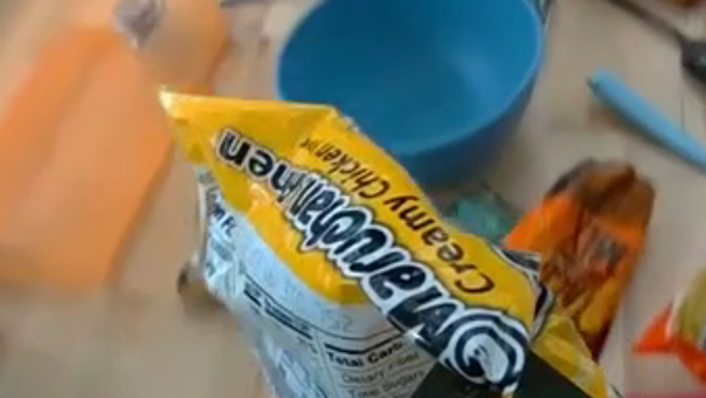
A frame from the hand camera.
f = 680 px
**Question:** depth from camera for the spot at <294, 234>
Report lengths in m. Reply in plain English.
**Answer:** The camera sees the spot at <294, 234> at a depth of 0.115 m.

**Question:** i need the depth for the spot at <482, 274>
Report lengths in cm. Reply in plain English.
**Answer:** The z-distance from the camera to the spot at <482, 274> is 10.1 cm.

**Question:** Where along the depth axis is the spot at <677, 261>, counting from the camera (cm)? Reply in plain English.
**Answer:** The distance from the camera to the spot at <677, 261> is 33.7 cm.

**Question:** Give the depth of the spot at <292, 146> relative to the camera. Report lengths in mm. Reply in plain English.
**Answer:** In this image, the depth of the spot at <292, 146> is roughly 129 mm.

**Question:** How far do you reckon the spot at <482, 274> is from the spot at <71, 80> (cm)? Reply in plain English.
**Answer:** In the real scene, the spot at <482, 274> and the spot at <71, 80> are separated by 52.5 cm, point to point.

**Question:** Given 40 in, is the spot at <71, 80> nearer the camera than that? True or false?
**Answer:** True

